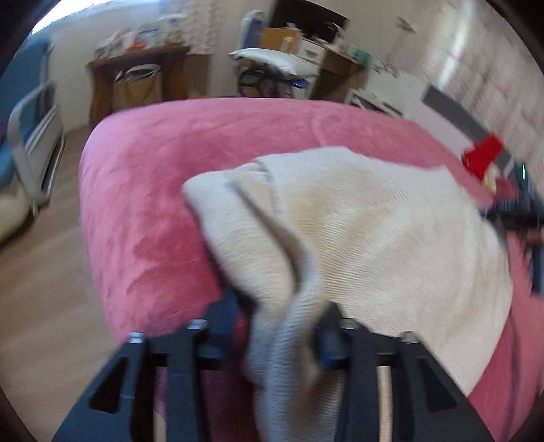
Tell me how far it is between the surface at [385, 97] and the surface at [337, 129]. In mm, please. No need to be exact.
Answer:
1766
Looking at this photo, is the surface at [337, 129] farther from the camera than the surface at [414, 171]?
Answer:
yes
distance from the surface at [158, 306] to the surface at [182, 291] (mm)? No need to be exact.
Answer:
17
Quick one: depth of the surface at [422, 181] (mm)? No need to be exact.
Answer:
200
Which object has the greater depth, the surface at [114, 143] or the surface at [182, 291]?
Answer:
surface at [114, 143]
